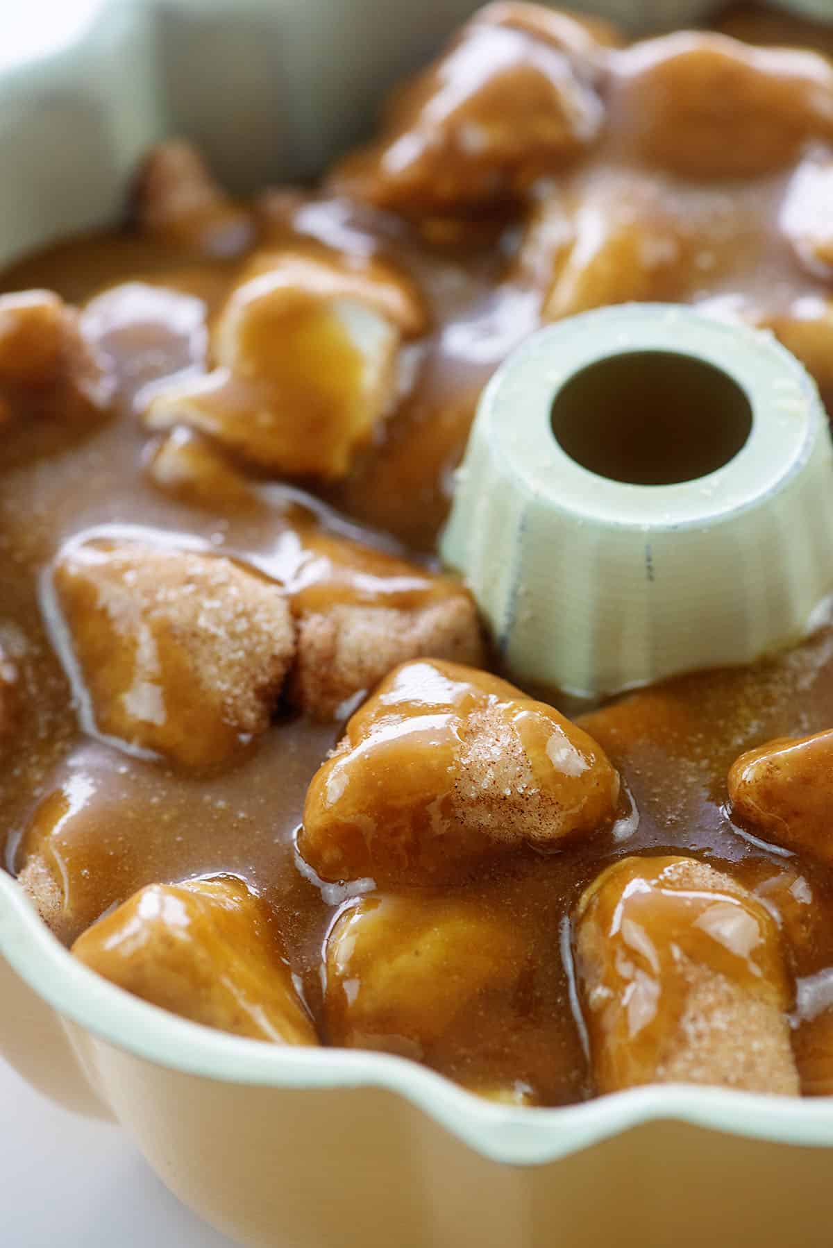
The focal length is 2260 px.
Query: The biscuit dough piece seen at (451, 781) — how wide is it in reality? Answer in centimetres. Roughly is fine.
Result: My estimate is 4 centimetres.
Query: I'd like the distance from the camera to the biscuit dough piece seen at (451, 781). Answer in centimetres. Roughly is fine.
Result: About 31 centimetres.
